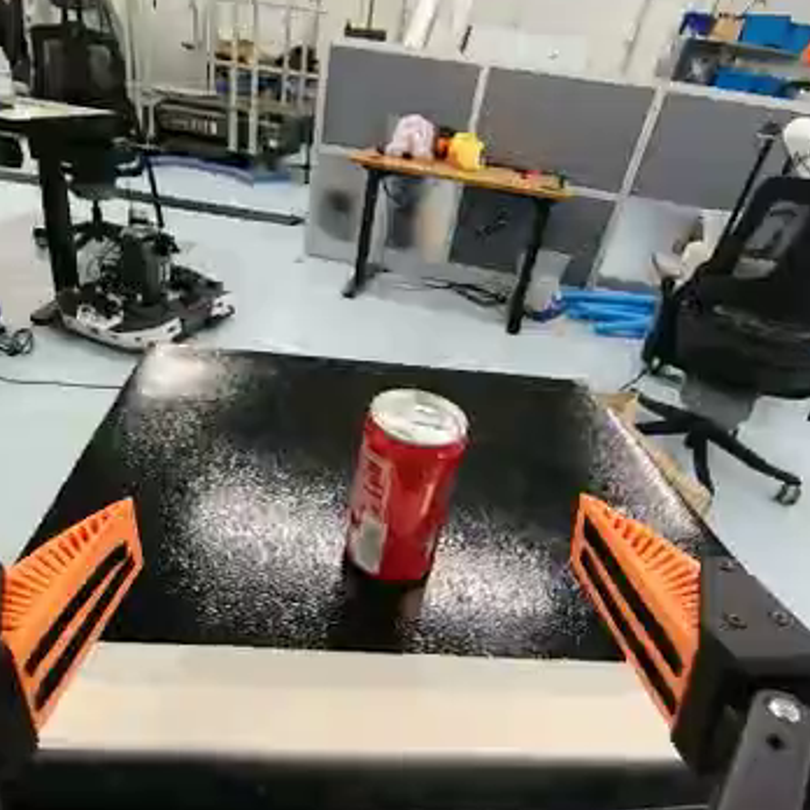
4 cm of clearance, enough for the red can at pixel (x=413, y=445)? Reply YES or NO.
NO
Length of the red can at pixel (x=413, y=445) (longest side)? Measure in cm.
12.0
distance camera the red can at pixel (x=413, y=445)
Measure in cm.
29.8
